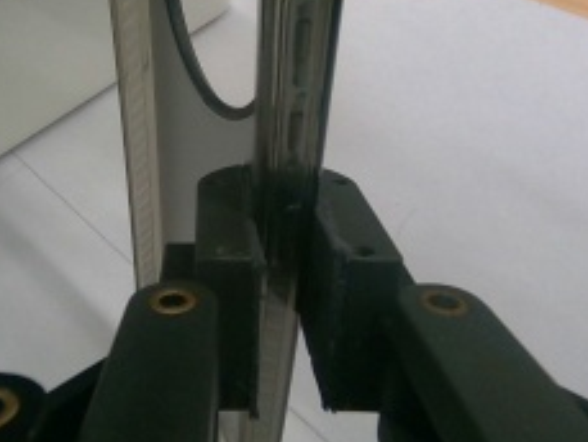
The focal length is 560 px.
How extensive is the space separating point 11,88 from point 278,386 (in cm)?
23.7

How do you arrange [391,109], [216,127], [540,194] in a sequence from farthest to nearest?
[391,109] > [540,194] > [216,127]

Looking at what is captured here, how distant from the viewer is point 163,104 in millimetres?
130

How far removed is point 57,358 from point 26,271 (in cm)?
5.0

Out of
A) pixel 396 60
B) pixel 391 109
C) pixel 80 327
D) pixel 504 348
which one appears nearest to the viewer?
pixel 504 348

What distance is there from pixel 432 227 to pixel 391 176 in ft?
0.114

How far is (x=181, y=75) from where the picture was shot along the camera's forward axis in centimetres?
12.0

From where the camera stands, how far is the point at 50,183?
0.947 ft

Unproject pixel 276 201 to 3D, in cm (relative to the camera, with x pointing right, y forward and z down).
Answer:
(-0.3, 9.0, -0.3)

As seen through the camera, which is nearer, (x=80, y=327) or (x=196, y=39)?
(x=80, y=327)

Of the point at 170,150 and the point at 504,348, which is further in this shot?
the point at 170,150

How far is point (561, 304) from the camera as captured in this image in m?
0.253

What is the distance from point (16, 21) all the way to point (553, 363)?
0.280 m

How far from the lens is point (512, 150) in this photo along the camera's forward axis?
0.988ft

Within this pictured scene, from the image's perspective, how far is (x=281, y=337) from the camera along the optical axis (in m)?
0.103

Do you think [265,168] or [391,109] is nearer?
[265,168]

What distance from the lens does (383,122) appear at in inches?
12.35

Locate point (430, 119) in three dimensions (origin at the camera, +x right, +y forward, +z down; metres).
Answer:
(0.073, 0.314, -0.056)

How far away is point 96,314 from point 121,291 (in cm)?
1.5

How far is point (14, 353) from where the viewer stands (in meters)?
0.237

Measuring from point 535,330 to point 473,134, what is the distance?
0.109 metres

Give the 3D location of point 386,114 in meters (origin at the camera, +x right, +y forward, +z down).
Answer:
(0.050, 0.317, -0.060)

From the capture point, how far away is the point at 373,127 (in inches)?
12.25
